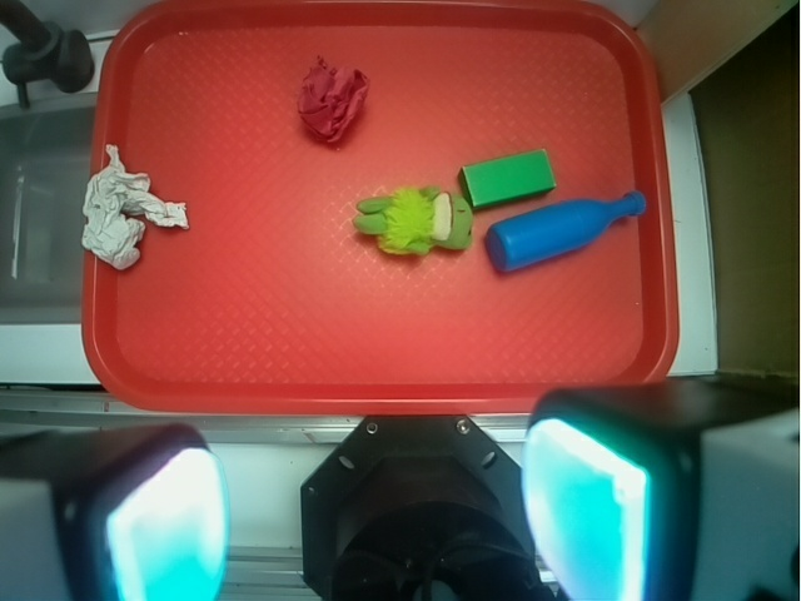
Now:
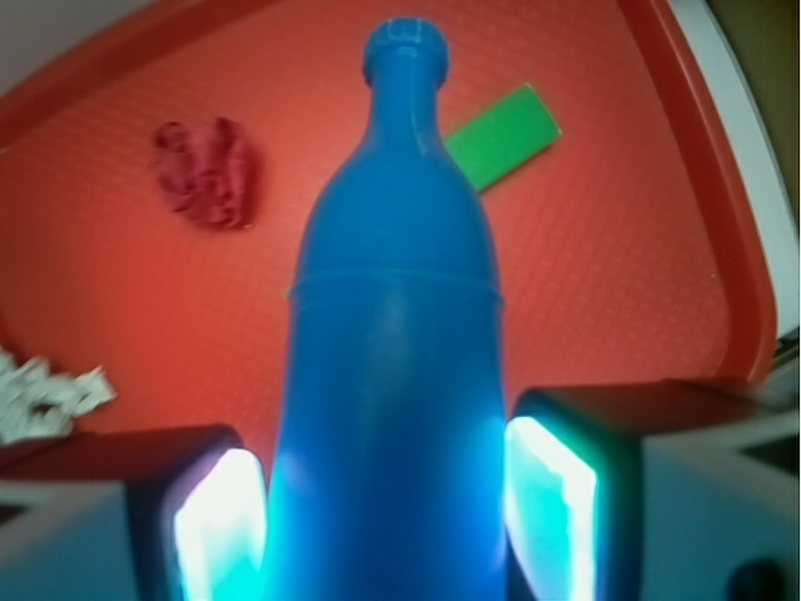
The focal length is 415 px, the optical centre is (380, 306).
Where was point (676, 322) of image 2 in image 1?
[604, 328]
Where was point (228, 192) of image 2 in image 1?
[341, 116]
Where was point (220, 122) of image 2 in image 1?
[356, 73]
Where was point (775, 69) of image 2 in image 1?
[724, 184]
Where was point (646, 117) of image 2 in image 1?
[622, 184]
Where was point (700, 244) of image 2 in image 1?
[635, 281]
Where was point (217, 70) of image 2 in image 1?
[358, 48]
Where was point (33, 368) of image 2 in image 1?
[141, 179]
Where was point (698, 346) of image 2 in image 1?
[616, 352]
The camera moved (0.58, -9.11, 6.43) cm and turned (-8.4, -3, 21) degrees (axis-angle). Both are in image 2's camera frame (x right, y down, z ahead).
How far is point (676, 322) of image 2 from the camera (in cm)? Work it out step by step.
Same point in image 1: (604, 328)
Lens distortion: too large to triangulate
Depth by eye ≈ 20.2 cm
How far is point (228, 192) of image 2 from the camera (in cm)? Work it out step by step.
Same point in image 1: (341, 116)
Lens distortion: small
Corrected for the turn = (341, 116) rotated by (8.4, 3, -21) degrees = (279, 65)
Parallax in y = 65 − 192 = -127 px
Pixels from centre = 65 − 306 = -241 px
Depth = (focal length × move down − pixels from centre × move ahead) ÷ parallax = (415 × (-9.11) − (-241) × 6.43) ÷ (-127) = (-3780.65 − (-1549.63)) ÷ (-127) = -2231.02 ÷ (-127) = 17.6 cm
